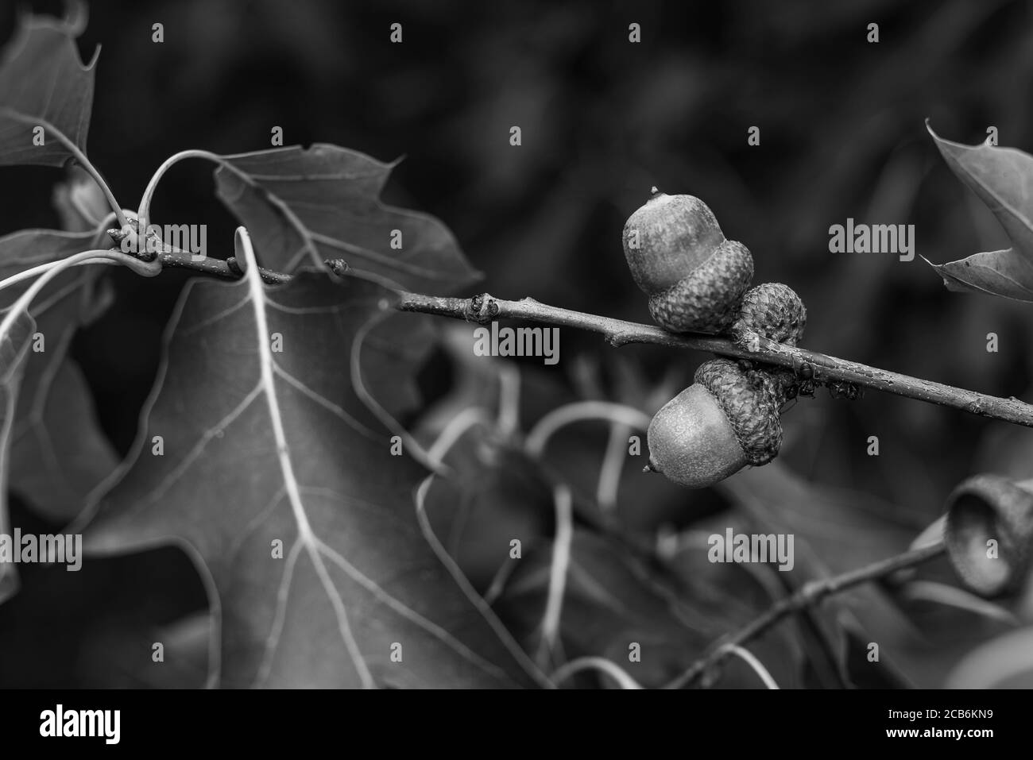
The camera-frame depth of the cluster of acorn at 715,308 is 0.175 m.
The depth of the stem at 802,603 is 0.200 m.
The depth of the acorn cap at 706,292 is 0.175 m.
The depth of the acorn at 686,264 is 0.177 m.
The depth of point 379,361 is 0.237 m.
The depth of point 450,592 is 0.186 m.
